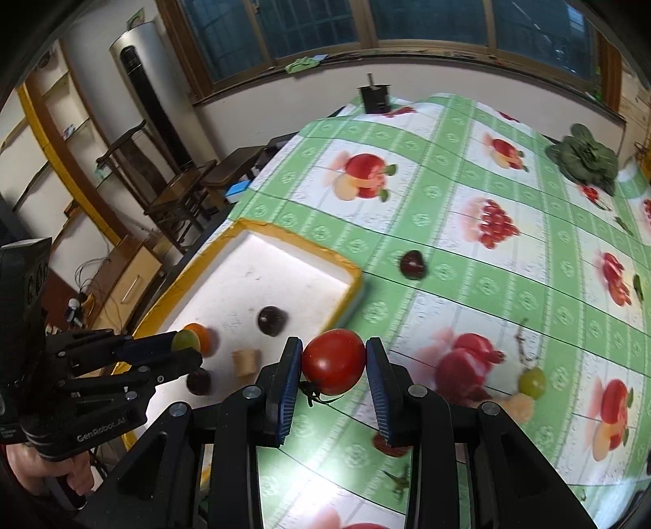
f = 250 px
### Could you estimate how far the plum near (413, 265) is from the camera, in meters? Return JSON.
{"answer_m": 0.234}

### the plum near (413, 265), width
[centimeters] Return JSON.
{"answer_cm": 2.7}

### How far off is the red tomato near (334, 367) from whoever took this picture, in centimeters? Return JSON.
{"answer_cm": 10.7}

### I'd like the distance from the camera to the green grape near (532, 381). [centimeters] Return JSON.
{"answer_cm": 14.3}

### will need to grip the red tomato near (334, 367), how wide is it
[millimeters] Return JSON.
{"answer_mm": 29}

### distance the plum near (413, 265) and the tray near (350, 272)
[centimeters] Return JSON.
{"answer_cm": 6.4}

